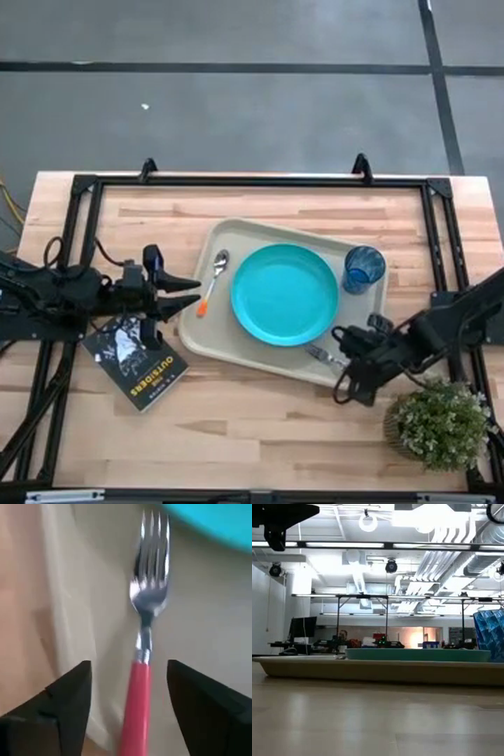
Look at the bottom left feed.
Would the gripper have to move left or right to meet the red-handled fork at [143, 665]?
Right
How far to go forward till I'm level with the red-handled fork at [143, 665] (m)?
About 0.045 m
